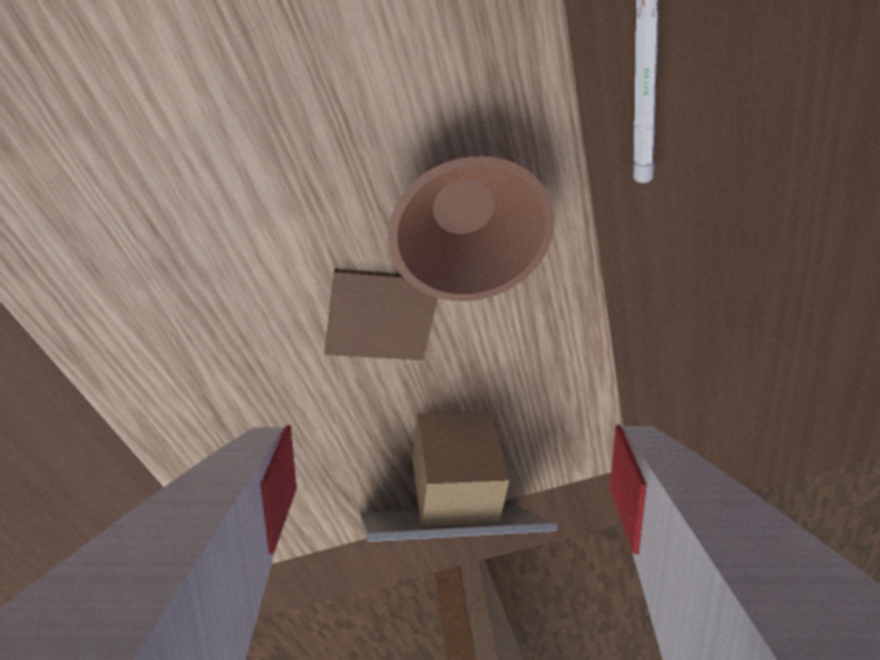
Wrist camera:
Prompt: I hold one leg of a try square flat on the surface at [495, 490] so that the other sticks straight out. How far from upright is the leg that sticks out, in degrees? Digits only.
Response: 0

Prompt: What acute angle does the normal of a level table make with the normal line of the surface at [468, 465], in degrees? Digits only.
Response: 90

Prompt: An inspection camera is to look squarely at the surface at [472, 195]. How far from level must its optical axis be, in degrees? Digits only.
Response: 90

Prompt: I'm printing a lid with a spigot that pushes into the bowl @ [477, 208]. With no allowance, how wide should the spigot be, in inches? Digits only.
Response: 3

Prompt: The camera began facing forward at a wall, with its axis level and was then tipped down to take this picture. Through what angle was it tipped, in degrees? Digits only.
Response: 49

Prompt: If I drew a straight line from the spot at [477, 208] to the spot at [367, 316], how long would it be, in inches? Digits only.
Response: 3

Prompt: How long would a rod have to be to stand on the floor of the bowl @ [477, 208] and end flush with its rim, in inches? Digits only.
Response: 1

